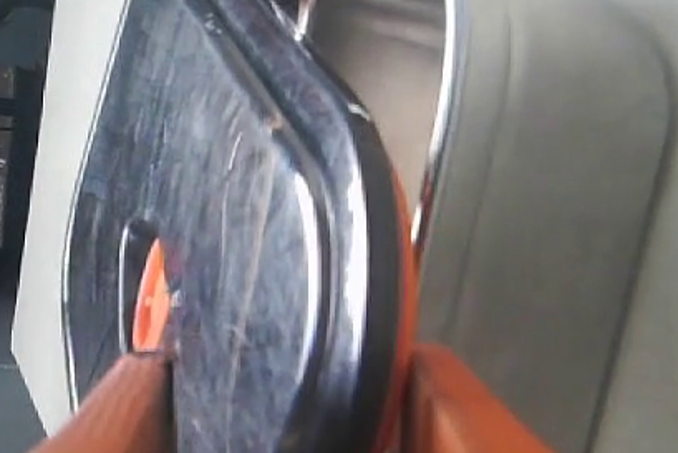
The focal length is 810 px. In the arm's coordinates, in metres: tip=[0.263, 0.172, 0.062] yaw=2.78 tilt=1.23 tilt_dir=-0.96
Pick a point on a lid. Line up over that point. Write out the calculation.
Lid: at (289, 264)
Going straight down, the gripper lands at: (298, 408)
Offset right in the image ≈ -0.008 m
Offset up in the image ≈ 0.022 m
Image right, in the arm's axes = (cos(yaw), sin(yaw)) = (cos(2.78), sin(2.78)) = (-0.935, 0.354)
Image up, in the arm's axes = (-sin(yaw), cos(yaw)) = (-0.354, -0.935)
Move = offset right × image right + offset up × image up = -0.008 × (-0.935, 0.354) + 0.022 × (-0.354, -0.935) = (0.000, -0.023) m
Goal = tip + move = (0.263, 0.172) + (0.000, -0.023) = (0.263, 0.149) m
Distance to move = √(0.000² + (-0.023)²) = 0.023 m
Lined up before moving (within 0.02 m)? 0.023 ≥ 0.02, so no
